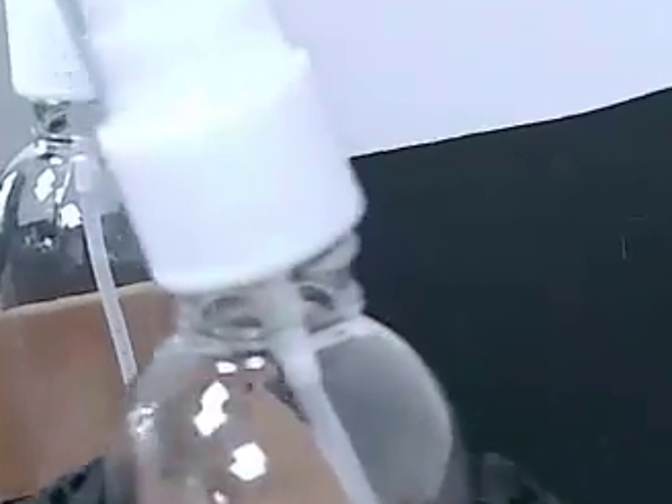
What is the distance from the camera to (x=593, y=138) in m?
0.37

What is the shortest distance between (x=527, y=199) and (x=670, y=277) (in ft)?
0.19

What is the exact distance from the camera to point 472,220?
315mm

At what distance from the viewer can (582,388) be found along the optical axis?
0.24 meters

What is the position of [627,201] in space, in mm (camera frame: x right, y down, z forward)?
(98, -16, 323)

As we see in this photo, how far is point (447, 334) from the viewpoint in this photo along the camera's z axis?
25.9cm

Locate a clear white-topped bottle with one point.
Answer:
(261,427)

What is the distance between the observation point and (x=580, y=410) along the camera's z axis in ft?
0.77

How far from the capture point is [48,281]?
15.6 cm

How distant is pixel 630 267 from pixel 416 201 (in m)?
0.07

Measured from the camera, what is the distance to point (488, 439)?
22.5 centimetres

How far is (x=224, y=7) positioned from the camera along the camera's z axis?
9.1 cm

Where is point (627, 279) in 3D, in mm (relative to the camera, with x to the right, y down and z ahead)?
(87, 9, 284)

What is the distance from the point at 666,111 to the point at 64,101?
30.0cm
